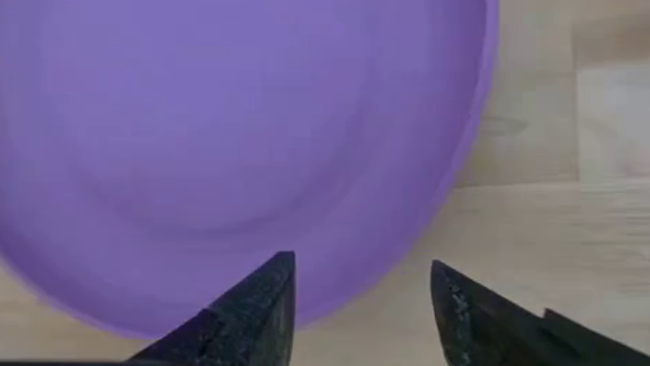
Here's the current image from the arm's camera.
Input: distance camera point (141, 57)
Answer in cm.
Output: 16.7cm
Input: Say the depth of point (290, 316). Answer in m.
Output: 0.094m
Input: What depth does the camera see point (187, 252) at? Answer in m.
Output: 0.167m
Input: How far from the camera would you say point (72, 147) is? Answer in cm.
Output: 17.3cm
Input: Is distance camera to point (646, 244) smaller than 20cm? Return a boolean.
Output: true
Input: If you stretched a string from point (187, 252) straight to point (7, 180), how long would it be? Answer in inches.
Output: 3.0in
